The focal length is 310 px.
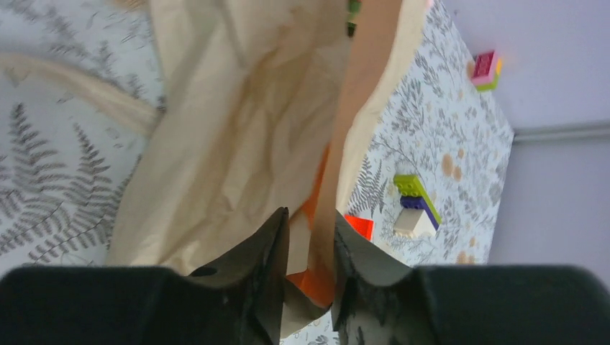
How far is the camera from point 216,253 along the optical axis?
0.752ft

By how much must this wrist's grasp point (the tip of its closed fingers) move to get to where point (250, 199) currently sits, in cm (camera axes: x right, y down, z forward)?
(-4.4, 0.0, 9.5)

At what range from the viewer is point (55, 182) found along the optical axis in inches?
7.86

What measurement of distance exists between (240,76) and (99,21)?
0.367 ft

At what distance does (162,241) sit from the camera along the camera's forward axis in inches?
7.56

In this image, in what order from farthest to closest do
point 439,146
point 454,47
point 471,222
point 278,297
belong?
1. point 471,222
2. point 454,47
3. point 439,146
4. point 278,297

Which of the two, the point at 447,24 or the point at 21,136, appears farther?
the point at 447,24

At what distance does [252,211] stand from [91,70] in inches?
5.86

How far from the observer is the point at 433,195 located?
0.50 metres

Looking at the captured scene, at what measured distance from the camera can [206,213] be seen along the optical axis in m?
0.22

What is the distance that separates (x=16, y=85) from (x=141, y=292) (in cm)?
23.4

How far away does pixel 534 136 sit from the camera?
71.1 cm

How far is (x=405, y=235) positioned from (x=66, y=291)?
0.42 m

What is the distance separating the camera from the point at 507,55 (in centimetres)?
57.7

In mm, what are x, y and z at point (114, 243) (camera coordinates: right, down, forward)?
(-131, 45, 208)

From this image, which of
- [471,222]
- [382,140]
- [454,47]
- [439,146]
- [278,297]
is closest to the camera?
[278,297]

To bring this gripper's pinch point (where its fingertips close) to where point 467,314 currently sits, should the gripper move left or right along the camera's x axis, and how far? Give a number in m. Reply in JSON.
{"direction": "right", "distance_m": 0.016}

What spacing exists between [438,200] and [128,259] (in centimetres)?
45.3

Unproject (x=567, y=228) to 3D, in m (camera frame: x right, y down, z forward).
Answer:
(0.501, 0.100, 0.592)

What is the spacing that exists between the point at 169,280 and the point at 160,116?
0.23 m

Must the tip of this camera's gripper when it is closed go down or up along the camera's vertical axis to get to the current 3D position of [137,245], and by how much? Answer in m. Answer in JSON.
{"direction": "down", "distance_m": 0.024}

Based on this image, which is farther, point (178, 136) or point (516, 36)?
point (516, 36)

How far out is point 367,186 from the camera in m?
0.39

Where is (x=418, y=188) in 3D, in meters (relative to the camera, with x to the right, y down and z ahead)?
(0.146, 0.017, 0.412)

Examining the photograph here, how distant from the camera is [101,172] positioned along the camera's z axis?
0.707 ft

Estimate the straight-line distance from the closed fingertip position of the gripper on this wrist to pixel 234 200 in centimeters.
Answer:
10.5

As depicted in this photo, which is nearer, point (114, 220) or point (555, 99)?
point (114, 220)
